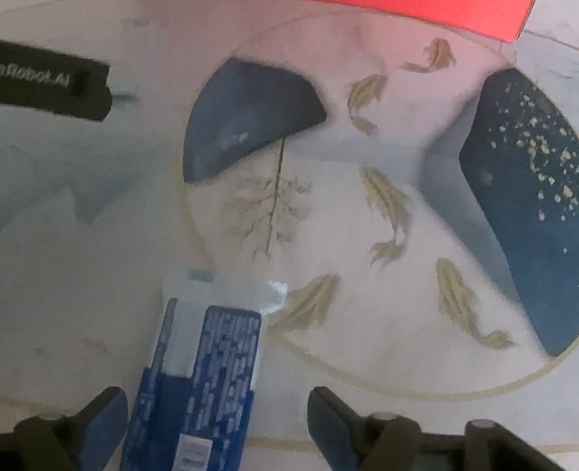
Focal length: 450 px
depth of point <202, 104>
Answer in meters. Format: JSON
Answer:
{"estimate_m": 0.226}
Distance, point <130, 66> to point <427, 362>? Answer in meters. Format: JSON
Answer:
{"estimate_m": 0.225}
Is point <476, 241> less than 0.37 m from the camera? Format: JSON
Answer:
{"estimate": true}
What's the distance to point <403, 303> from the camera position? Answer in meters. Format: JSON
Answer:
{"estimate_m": 0.189}
